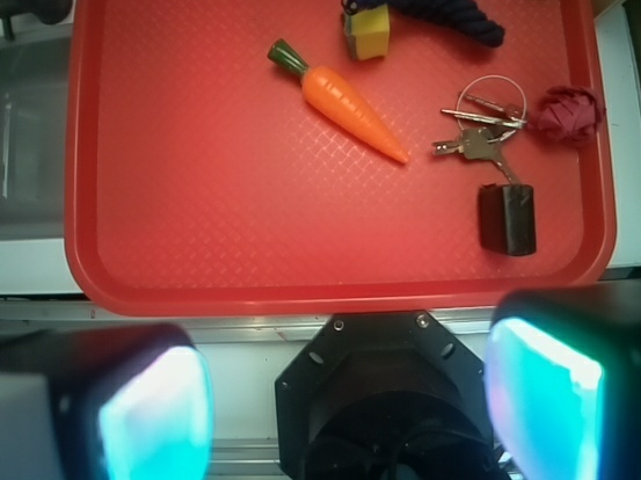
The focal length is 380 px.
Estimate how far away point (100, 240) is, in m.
0.277
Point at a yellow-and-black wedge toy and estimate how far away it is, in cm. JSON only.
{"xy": [366, 34], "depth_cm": 27.0}
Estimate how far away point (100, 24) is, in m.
0.285
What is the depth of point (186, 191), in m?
0.282
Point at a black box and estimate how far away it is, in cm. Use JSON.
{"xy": [509, 218], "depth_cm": 23.9}
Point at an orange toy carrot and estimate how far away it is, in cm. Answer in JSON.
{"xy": [341, 102], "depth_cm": 27.3}
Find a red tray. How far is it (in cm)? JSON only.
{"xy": [186, 218], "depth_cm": 28.1}
